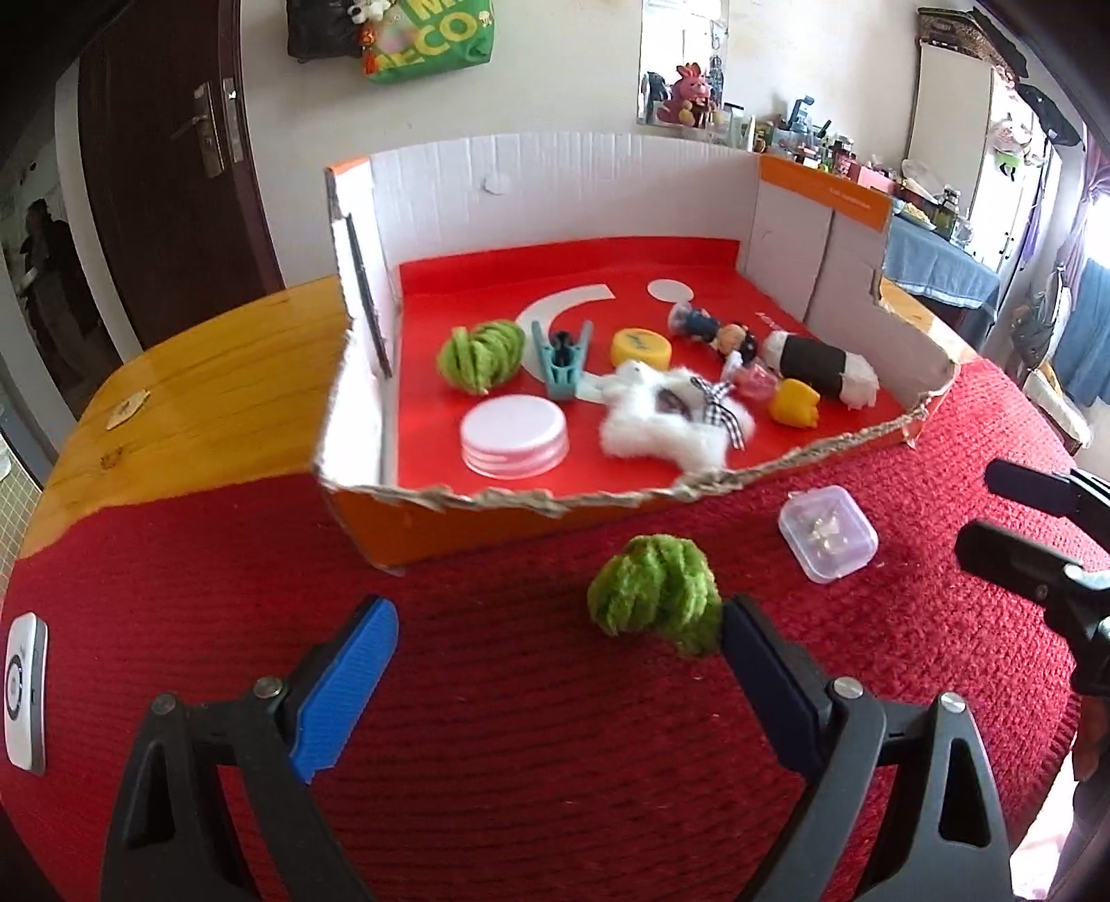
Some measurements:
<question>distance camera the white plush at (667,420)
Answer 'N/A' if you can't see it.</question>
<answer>13.4 cm</answer>
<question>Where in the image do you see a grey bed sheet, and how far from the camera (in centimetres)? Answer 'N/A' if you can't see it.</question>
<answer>N/A</answer>
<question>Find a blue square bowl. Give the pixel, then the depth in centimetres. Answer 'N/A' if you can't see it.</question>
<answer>N/A</answer>
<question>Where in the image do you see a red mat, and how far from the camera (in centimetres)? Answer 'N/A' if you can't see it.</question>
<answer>(486,764), 8.7 cm</answer>
